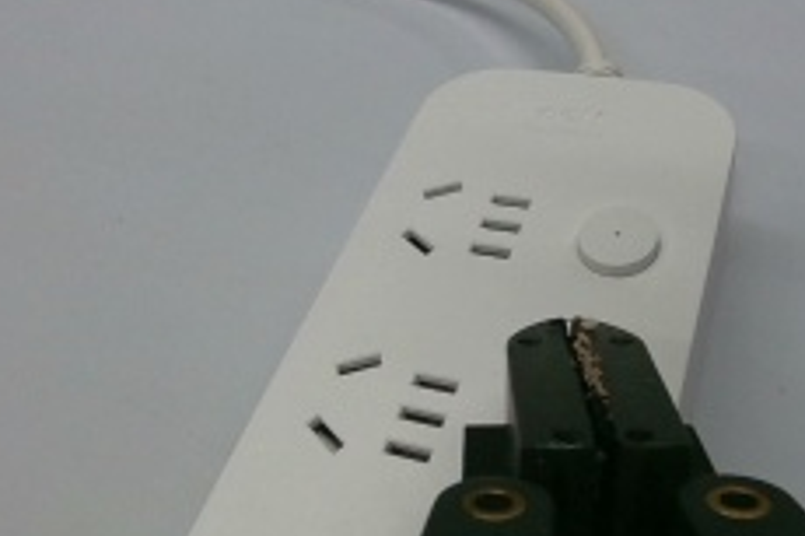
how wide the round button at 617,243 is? 15 mm
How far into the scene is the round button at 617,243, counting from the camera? 133 mm
